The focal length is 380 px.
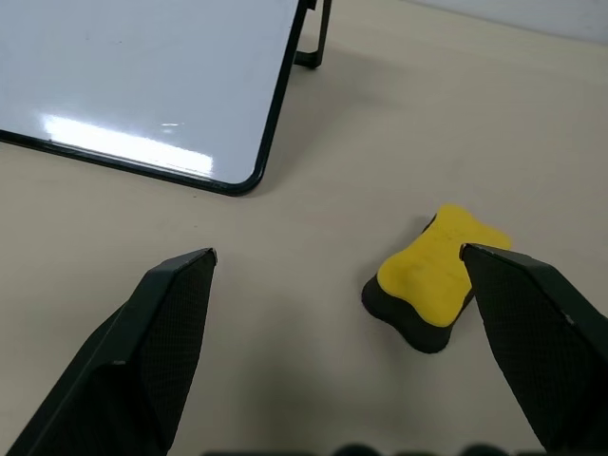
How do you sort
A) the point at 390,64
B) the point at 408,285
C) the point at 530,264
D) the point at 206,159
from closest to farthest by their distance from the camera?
the point at 530,264 < the point at 408,285 < the point at 206,159 < the point at 390,64

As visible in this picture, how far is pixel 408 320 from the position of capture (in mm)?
142

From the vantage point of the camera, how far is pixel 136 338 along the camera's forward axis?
0.061 metres

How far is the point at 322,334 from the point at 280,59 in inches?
5.17

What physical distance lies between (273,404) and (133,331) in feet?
0.246

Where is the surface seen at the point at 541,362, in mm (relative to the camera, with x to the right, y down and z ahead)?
(46, 26, 70)

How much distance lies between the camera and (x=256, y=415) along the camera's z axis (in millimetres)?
118

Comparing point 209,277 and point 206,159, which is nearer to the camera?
point 209,277

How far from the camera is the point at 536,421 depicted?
0.072 metres

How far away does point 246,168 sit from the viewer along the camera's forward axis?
0.180 metres

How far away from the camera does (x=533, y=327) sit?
0.238 feet

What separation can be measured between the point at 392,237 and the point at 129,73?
0.151 meters

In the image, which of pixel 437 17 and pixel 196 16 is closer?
pixel 196 16

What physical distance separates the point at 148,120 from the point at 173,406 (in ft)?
0.475

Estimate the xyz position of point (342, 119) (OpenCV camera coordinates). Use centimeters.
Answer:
(2.6, -6.5, 22.4)

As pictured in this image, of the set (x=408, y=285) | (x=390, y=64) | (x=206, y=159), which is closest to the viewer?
(x=408, y=285)

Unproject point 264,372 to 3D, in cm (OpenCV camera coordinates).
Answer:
(-1.2, 5.0, 12.8)

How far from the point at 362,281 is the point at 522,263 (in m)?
0.090

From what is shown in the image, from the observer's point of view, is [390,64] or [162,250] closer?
[162,250]

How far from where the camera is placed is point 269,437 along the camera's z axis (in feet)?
0.381

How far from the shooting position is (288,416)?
4.79 inches

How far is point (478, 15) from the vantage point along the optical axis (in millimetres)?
371

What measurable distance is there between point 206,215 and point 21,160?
0.295 ft
